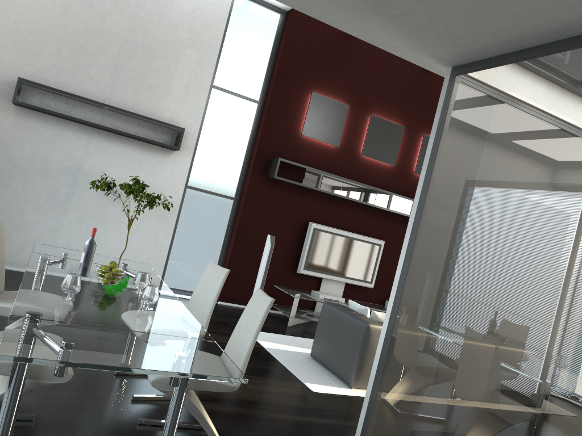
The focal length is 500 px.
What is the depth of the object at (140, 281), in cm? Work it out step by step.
Edge pixels: (139, 271), (139, 294)
Actual span ~ 14.6 cm
Span in pixels = 294 - 271 = 23 px
Distance = focal length * actual span / span in pixels = 500 * 14.6 / 23 = 317.4 cm
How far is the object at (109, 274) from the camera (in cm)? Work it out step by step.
Edge pixels: (96, 273), (126, 275)
Actual span ~ 19.2 cm
Span in pixels = sqrt((126 - 96)**2 + (275 - 273)**2) = 30 px
Distance = focal length * actual span / span in pixels = 500 * 19.2 / 30 = 320.0 cm
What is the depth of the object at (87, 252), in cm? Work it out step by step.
Edge pixels: (95, 227), (82, 276)
Actual span ~ 33.4 cm
Span in pixels = sqrt((95 - 82)**2 + (276 - 227)**2) = 51 px
Distance = focal length * actual span / span in pixels = 500 * 33.4 / 51 = 327.5 cm
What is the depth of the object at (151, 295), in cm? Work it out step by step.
Edge pixels: (153, 285), (146, 309)
Actual span ~ 14.5 cm
Span in pixels = sqrt((153 - 146)**2 + (309 - 285)**2) = 25 px
Distance = focal length * actual span / span in pixels = 500 * 14.5 / 25 = 290.0 cm
